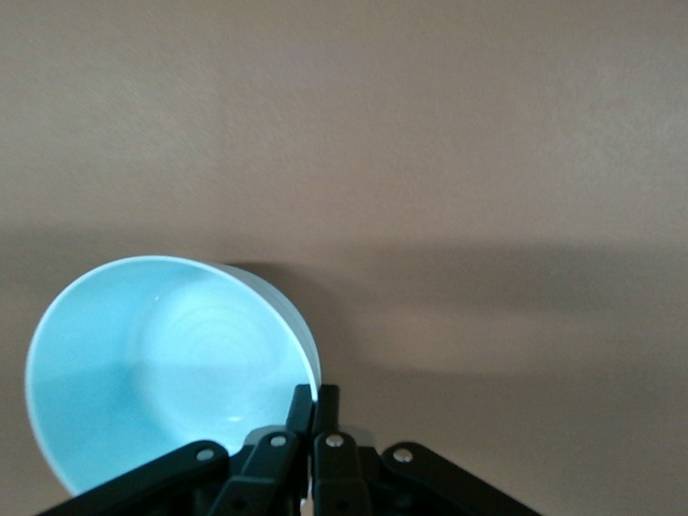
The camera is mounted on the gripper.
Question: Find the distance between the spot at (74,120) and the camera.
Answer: 7.3 in

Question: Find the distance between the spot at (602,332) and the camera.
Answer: 7.5 in

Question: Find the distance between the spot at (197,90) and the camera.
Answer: 7.2 in

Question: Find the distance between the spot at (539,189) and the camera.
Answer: 7.2 in

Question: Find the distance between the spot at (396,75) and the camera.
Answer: 7.0 in

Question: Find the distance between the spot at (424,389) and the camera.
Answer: 7.8 in

